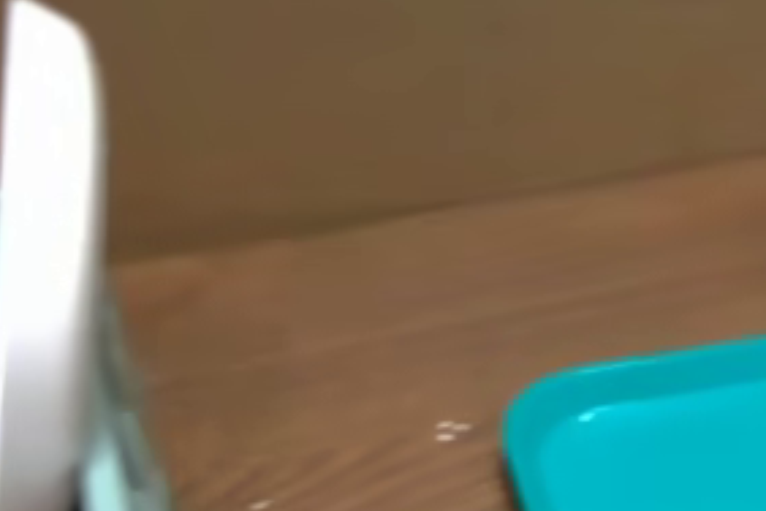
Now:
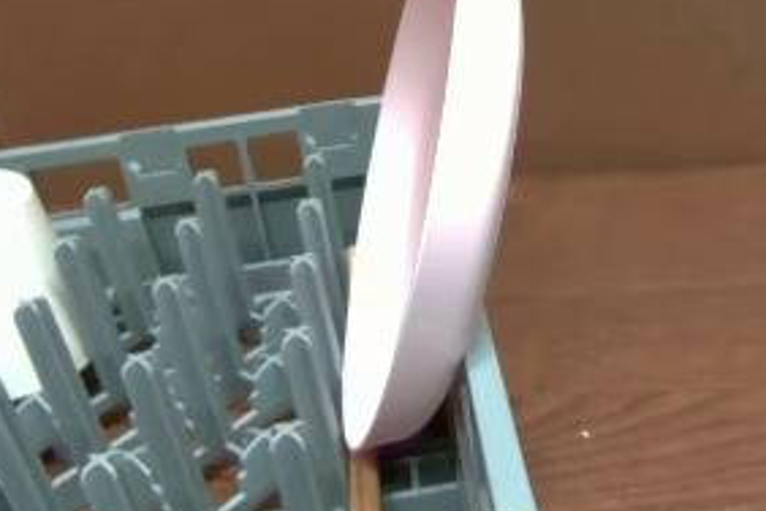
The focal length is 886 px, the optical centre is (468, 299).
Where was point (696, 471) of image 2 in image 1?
out of view
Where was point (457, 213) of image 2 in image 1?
[31, 321]
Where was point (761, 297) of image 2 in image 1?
[424, 342]
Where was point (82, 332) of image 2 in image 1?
out of view
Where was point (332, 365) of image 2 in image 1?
out of view
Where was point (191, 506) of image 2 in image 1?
out of view
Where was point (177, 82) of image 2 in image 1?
out of view
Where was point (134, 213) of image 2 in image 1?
out of view
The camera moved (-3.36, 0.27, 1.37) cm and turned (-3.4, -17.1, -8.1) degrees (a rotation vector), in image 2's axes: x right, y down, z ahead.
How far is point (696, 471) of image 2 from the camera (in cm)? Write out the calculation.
Same point in image 1: out of view, so can't triangulate
Estimated depth ≈ 35.0 cm
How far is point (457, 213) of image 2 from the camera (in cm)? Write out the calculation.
Same point in image 1: (31, 321)
Lens distortion: small
With the camera's turn undone = (31, 321) rotated by (3.4, 17.1, 8.1) degrees = (329, 230)
Parallax in x = 329 - 457 = -128 px
Pixels from centre = 329 - 468 = -139 px
Depth = (focal length * move right - pixels from centre * move ahead) / parallax = (886 * (-3.36) - (-139) * 1.37) / (-128) = (-2976.96 - (-190.43)) / (-128) = -2786.53 / (-128) = 21.8 cm
